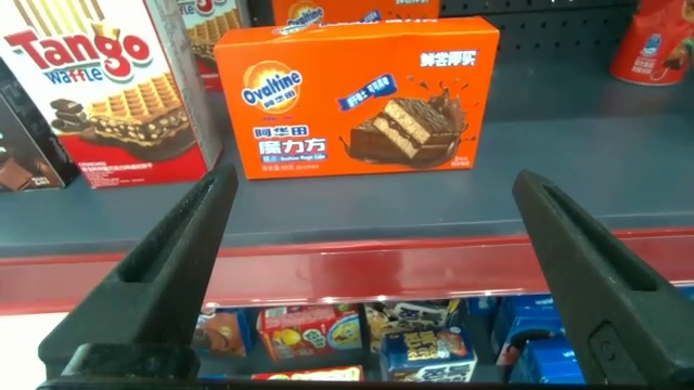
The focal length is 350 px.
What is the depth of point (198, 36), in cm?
36.2
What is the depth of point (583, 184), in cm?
24.7
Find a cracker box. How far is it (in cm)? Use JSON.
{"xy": [98, 54], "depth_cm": 20.9}
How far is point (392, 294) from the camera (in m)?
0.229
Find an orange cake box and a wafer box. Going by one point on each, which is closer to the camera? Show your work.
Orange cake box: pixel (358, 95), depth ≈ 23.3 cm
Wafer box: pixel (213, 16), depth ≈ 35.4 cm
Comparison: 23.3 < 35.4
Answer: orange cake box
